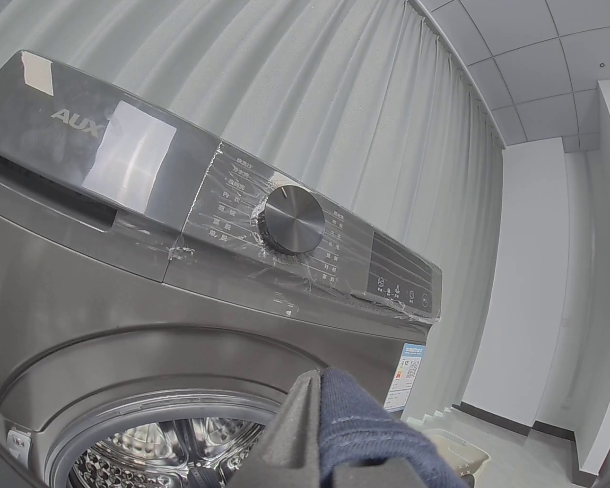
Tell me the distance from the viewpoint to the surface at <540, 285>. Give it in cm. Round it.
Looks like 168 cm.
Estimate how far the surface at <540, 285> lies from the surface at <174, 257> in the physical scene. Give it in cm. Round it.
Roughly 276 cm.
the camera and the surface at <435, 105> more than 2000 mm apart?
no
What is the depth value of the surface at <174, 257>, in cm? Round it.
Its depth is about 17 cm.
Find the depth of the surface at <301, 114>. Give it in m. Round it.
That's 0.87 m.
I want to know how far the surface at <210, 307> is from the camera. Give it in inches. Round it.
The camera is 7 in from the surface at <210, 307>.
